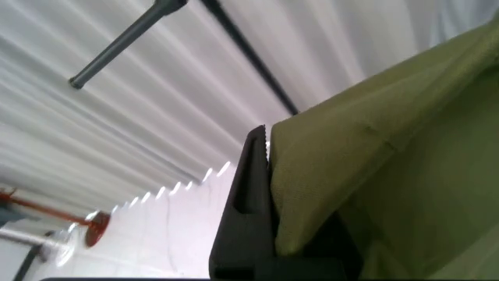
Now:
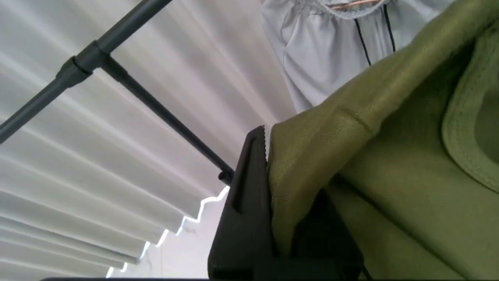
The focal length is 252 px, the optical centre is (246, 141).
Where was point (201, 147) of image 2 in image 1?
[281, 96]
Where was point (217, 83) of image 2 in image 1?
[305, 25]
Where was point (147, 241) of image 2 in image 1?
[210, 168]
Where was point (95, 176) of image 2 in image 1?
[174, 103]
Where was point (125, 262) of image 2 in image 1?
[191, 181]
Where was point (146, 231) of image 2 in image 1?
[210, 159]
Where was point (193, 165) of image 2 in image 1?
[264, 108]
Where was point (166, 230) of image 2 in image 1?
[228, 162]
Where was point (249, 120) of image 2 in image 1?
[331, 71]
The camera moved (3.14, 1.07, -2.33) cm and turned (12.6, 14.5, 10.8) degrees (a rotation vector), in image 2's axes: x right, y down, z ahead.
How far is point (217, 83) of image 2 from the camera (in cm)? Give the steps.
Same point in image 1: (305, 25)
Lens distortion: small
Corrected for the turn = (305, 25) rotated by (-12.6, -14.5, -10.8) degrees = (223, 86)
Disparity in x = 223 − 217 = 6 px, too small to triangulate
Depth ≈ 115.1 cm
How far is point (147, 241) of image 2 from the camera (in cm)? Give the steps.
Same point in image 1: (210, 168)
Lens distortion: small
Corrected for the turn = (210, 168) rotated by (-12.6, -14.5, -10.8) degrees = (149, 244)
Disparity in y = 244 − 241 = 3 px, too small to triangulate
Depth ≈ 168.4 cm
